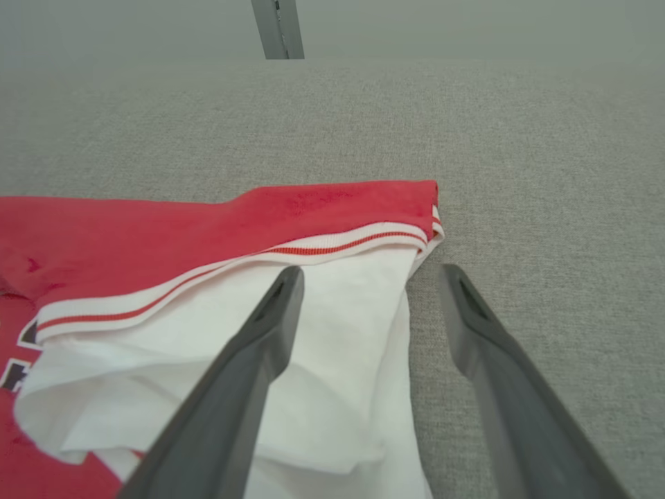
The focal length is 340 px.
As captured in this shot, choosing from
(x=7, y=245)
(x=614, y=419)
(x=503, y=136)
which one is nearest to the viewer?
(x=614, y=419)

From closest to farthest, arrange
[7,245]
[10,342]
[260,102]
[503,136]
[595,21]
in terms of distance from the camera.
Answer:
1. [10,342]
2. [7,245]
3. [503,136]
4. [260,102]
5. [595,21]

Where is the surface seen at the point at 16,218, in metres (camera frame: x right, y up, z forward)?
(-0.179, 0.018, 0.202)

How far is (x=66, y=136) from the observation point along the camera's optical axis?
0.918 feet

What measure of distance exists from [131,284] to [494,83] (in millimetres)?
307

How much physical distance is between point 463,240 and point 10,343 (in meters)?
0.22

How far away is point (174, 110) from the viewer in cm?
28.8

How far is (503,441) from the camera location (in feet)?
0.20

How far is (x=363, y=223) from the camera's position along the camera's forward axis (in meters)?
0.15

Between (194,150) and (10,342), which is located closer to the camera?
(10,342)

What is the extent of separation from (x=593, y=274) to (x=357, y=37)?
58.7 centimetres

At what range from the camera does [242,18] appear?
0.60 metres

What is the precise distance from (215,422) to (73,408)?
0.11 m

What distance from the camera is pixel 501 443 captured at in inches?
2.44

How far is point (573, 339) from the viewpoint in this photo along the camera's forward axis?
0.456 ft

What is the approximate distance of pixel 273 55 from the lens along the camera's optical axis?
0.65 m

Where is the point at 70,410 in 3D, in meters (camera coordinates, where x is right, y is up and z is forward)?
(-0.100, -0.062, 0.135)

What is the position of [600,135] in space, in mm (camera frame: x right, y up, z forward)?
(189, 81, 225)

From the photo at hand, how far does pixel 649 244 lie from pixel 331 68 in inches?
11.22

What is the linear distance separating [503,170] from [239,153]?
0.17 meters

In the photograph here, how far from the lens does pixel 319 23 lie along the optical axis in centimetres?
58.8

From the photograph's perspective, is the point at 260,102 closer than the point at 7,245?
No

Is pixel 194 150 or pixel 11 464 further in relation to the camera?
pixel 194 150
